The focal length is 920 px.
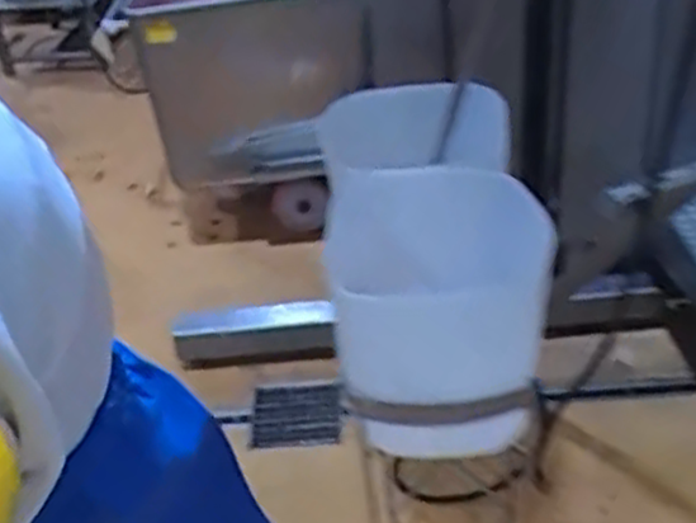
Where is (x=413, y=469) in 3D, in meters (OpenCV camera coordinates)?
(0.124, 0.391, 1.740)

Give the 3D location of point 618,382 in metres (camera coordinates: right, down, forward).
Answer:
(0.592, 0.265, 2.014)

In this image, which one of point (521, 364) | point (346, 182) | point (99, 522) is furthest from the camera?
point (346, 182)

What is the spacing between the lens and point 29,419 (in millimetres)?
285

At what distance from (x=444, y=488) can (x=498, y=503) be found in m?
0.130

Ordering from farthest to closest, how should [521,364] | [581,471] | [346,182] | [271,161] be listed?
[271,161] > [581,471] > [346,182] > [521,364]

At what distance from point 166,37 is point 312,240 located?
0.666 metres

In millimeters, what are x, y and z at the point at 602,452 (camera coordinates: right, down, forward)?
(489, 366, 1763)

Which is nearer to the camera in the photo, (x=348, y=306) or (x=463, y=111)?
(x=348, y=306)

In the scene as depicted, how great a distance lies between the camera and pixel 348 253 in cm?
117.3

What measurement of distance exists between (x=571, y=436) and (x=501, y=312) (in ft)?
2.617

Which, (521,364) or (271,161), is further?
(271,161)

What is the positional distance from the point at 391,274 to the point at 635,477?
2.824 ft

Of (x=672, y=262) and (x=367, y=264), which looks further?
(x=672, y=262)

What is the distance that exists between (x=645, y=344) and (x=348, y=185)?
41.28 inches

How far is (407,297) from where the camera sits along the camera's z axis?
3.582 feet

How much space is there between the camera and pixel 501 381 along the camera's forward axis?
1059 millimetres

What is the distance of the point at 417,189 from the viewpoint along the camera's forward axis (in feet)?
3.991

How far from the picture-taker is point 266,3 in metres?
2.092

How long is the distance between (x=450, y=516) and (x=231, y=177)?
102.2 centimetres

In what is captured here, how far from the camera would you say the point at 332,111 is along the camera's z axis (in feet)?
4.725

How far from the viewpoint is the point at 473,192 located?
3.904 ft

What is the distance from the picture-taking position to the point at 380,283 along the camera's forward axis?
1.118 metres
